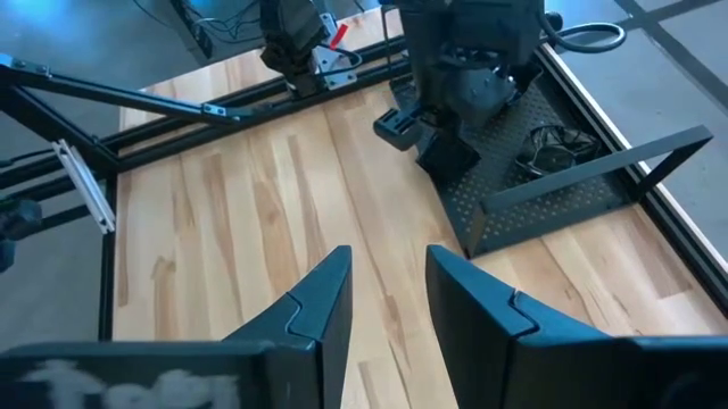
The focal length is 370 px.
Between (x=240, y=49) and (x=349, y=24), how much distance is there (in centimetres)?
119.2

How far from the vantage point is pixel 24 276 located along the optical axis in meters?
1.573

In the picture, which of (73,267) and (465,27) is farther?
(73,267)

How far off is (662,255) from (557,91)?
0.267m

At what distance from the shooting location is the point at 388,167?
55.5 centimetres

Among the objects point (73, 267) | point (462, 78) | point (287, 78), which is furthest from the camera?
point (73, 267)

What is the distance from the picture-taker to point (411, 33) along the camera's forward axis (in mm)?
370

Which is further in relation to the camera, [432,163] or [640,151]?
[432,163]

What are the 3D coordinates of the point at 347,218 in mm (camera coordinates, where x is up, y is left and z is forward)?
(-24, 21, 529)

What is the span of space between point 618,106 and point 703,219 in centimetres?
53.5

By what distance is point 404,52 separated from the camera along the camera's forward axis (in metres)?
0.633

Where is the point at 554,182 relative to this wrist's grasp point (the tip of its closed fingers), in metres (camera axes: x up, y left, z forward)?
(0.036, -0.167, 0.231)

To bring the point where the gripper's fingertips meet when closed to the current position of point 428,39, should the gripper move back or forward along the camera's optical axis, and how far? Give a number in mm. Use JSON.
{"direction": "forward", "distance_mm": 256}

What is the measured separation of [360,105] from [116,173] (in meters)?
0.432

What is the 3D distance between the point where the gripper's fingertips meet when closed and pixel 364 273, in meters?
0.387

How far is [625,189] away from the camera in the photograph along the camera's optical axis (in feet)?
1.564

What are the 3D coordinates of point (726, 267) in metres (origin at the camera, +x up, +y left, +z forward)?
(-0.074, -0.407, 0.410)

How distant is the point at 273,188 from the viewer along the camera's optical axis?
57.1 cm

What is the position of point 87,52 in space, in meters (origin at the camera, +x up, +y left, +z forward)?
(0.870, 1.611, 2.142)

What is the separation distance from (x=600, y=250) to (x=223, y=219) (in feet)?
1.693

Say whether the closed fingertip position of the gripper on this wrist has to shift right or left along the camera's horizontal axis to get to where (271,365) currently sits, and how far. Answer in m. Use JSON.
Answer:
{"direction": "left", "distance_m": 0.019}

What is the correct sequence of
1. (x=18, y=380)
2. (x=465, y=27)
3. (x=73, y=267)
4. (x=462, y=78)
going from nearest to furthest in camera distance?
(x=18, y=380), (x=465, y=27), (x=462, y=78), (x=73, y=267)

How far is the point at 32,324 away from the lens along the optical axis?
1.461m

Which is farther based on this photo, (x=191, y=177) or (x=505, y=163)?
(x=191, y=177)

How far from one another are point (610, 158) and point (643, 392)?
0.372 m

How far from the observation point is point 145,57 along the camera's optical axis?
202.5 cm

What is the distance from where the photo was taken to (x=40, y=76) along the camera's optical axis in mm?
456
